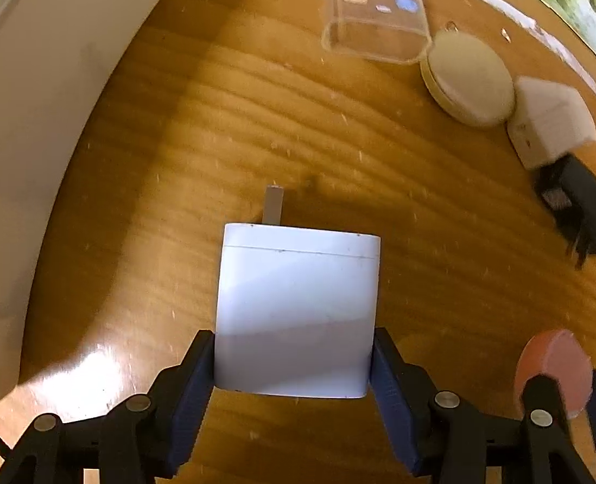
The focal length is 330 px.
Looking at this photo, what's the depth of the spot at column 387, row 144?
roughly 14.1 cm

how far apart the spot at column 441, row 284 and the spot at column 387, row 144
roughly 6.7 cm

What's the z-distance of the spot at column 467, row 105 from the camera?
roughly 13.0 cm

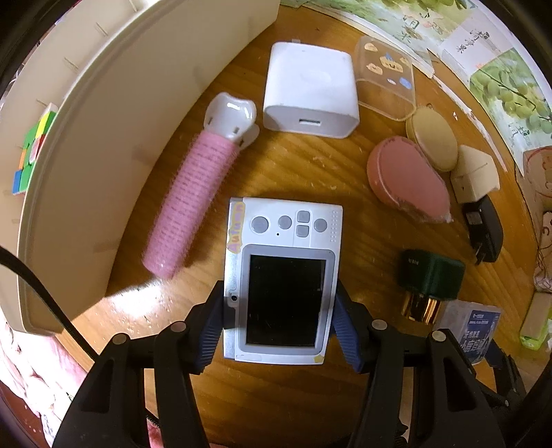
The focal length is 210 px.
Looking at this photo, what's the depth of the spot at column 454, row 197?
roughly 13.1 cm

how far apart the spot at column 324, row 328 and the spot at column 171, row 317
roughly 9.9 cm

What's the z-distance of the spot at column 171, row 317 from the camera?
roughly 12.3 cm

